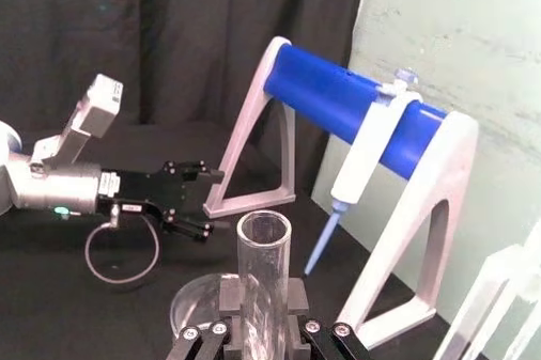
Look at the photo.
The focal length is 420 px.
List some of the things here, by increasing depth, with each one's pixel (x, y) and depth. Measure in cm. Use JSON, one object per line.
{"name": "blue pipette stand", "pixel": [432, 149], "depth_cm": 36.9}
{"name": "white pipette", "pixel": [384, 114], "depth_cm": 39.4}

